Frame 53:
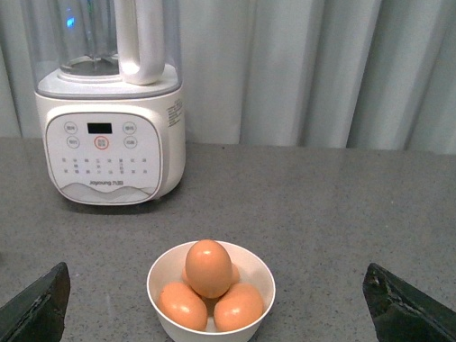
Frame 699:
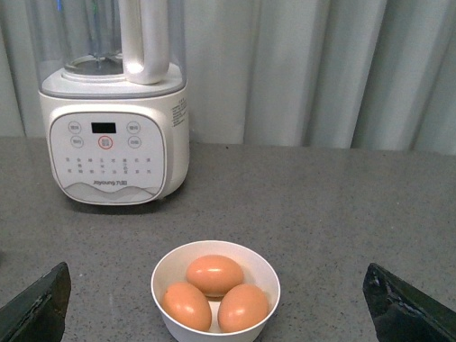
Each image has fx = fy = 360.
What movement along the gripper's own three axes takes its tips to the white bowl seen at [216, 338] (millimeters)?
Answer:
right by 21 mm, down by 182 mm, forward by 118 mm
